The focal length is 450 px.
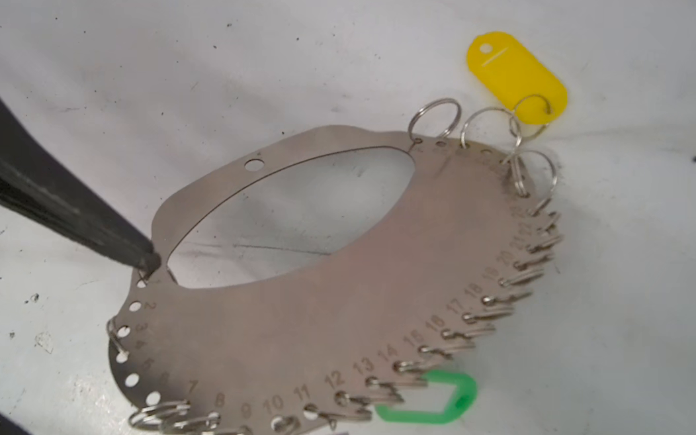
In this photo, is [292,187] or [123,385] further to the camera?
[292,187]

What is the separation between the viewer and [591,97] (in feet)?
0.712

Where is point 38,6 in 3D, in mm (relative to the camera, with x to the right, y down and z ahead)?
(-202, -131, 257)

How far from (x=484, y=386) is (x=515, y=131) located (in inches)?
4.04

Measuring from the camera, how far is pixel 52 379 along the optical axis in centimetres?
20.2

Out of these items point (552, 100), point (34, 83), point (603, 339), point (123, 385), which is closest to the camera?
point (123, 385)

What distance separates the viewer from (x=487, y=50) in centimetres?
22.5

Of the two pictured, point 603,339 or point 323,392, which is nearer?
point 323,392

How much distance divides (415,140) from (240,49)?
10.5 centimetres

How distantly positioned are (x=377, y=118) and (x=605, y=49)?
9.6 cm

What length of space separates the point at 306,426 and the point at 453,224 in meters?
0.088

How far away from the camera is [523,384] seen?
0.630 ft

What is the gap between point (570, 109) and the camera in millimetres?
216

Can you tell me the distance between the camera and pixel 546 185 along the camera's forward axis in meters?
0.209

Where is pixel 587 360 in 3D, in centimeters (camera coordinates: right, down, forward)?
(8.8, 5.2, 19.3)

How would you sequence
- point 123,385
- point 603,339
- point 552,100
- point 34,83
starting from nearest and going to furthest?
1. point 123,385
2. point 603,339
3. point 552,100
4. point 34,83

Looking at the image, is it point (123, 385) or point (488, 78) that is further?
point (488, 78)

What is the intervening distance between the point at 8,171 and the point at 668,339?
22.3 centimetres

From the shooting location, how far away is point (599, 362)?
19.3cm

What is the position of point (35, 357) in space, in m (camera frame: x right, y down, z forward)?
(-0.167, 0.071, 0.205)

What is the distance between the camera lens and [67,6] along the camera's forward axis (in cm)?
25.5

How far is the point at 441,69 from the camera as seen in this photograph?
0.738 ft

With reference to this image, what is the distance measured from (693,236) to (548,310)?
57 mm
